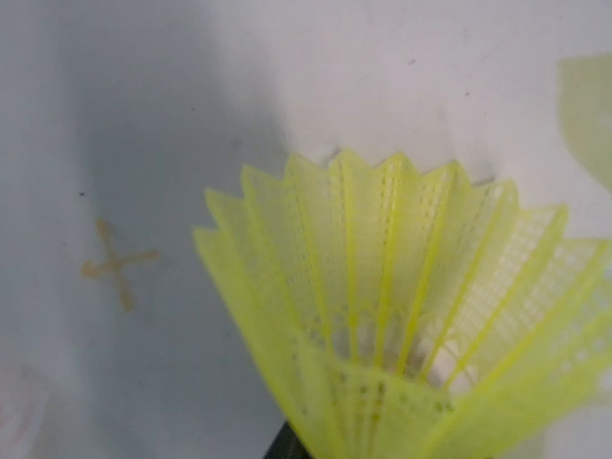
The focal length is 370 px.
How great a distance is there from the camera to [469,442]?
73 mm

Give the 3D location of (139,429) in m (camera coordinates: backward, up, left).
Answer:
(-0.127, -0.057, 0.050)

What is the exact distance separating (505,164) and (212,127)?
0.073 metres

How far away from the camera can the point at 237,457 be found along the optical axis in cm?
11.7

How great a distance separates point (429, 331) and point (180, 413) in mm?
79

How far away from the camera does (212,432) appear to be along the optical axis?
11.9 cm

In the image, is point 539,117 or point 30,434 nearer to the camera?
point 539,117

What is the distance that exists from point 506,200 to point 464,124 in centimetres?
1.9

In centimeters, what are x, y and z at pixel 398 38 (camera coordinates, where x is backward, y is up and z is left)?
(-8.0, 4.1, -2.1)

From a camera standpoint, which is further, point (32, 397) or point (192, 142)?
point (32, 397)

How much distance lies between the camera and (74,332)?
129 mm

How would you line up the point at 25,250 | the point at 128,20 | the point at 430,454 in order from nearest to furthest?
the point at 430,454
the point at 128,20
the point at 25,250

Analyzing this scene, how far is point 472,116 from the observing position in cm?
7.8

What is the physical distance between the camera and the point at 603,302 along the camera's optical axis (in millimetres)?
75

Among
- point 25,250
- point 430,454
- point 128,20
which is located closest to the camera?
point 430,454

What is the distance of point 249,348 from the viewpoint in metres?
0.108

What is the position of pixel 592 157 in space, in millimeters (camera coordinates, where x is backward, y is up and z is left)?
(-72, 14, -62)

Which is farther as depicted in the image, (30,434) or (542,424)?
(30,434)

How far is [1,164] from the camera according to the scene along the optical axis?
0.125m

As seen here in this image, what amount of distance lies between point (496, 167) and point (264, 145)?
5.6 centimetres

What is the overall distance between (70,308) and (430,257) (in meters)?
0.110

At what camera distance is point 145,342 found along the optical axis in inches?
4.74
